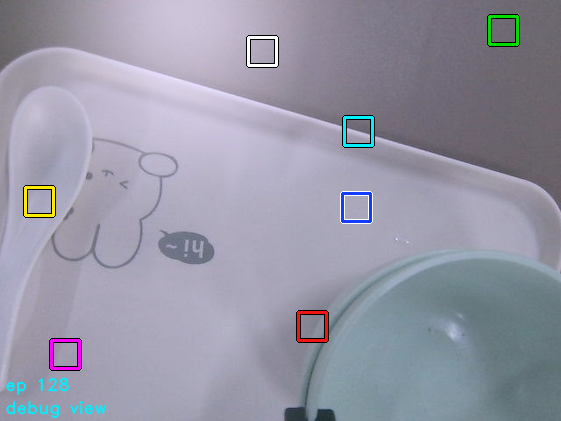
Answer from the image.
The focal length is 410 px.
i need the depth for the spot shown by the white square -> 0.214 meters from the camera.
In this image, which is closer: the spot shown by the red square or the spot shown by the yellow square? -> That would be the spot shown by the yellow square.
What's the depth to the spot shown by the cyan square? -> 0.223 meters from the camera.
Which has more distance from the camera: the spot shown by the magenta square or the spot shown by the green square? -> The spot shown by the green square, I'd say.
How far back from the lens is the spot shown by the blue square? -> Its depth is about 0.222 meters.
